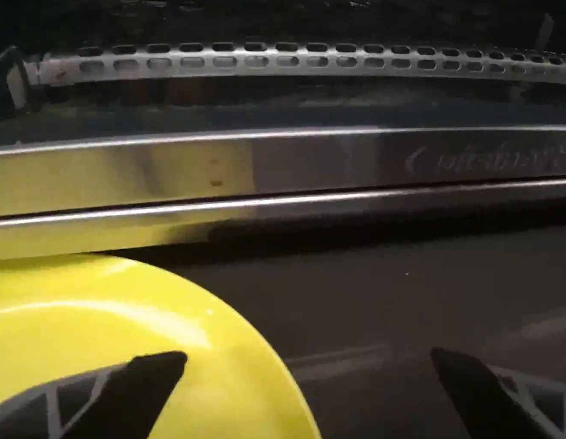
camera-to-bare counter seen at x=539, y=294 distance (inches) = 7.1
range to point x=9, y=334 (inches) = 5.7
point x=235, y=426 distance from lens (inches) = 5.0
